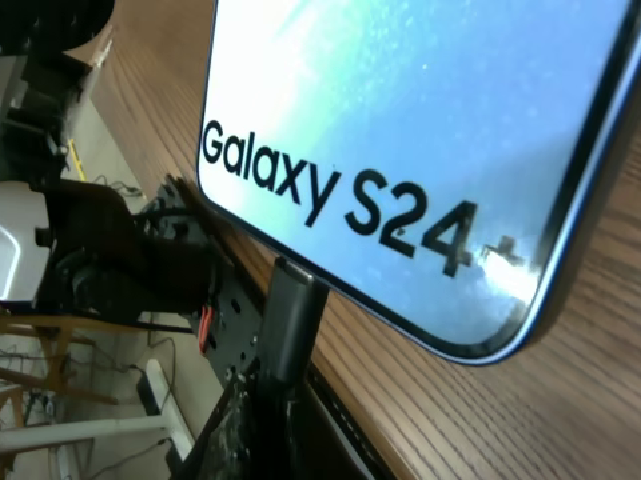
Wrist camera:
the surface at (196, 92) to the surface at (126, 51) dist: 0.27 meters
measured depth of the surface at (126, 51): 0.67 meters
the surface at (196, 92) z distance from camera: 0.50 meters
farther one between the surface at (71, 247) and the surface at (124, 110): the surface at (124, 110)
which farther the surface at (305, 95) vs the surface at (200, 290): the surface at (200, 290)
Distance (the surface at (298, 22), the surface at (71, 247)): 0.24 meters
